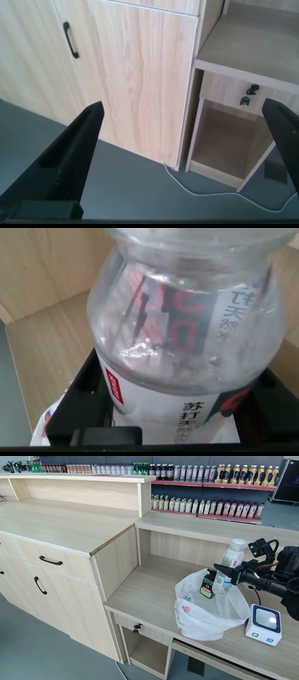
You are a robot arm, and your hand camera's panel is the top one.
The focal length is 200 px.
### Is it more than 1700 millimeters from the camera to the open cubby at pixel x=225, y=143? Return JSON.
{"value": false}

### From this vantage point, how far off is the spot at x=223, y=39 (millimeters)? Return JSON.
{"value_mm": 620}

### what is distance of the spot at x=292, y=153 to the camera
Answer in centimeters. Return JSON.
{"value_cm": 9.5}

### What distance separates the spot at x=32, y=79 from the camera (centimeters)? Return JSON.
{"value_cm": 106.7}

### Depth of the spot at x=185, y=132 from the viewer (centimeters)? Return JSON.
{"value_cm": 83.8}

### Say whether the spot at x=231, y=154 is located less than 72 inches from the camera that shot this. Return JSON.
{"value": true}

